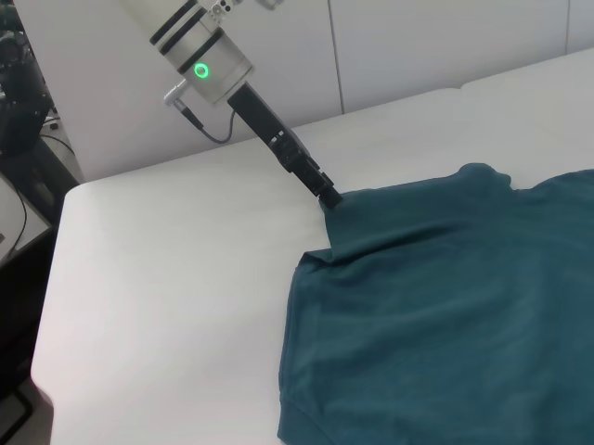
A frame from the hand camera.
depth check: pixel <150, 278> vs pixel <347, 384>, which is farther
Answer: That would be pixel <150, 278>.
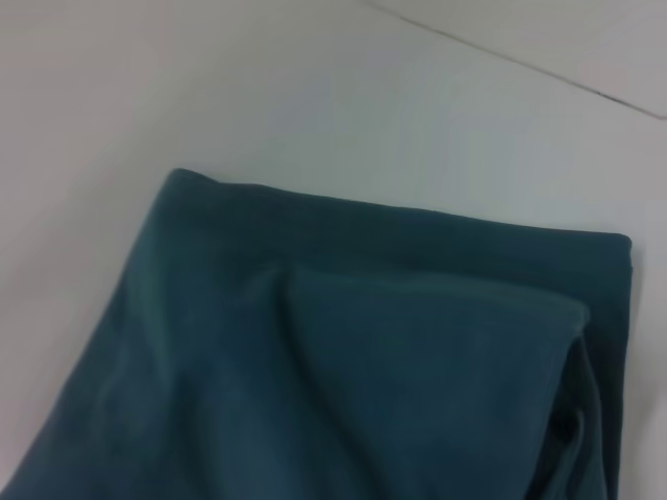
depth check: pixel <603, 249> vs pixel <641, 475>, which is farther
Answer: That would be pixel <603, 249>.
